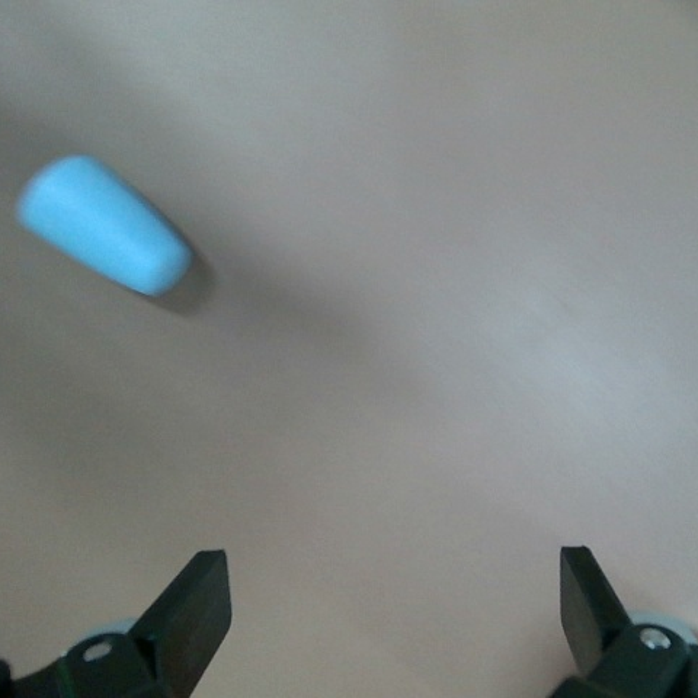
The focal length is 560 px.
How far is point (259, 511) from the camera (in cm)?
52.6
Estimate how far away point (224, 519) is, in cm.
52.7
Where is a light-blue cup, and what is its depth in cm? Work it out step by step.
Position in the image: (74, 204)
Edge pixels: (83, 262), (131, 189)
Apparent size = sqrt((131 - 83)**2 + (262 - 189)**2) = 87 px
Real size ~ 7.0 cm
Distance = focal length * real size / apparent size = 560 * 7.0 / 87 = 45.1 cm
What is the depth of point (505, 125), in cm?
49.2
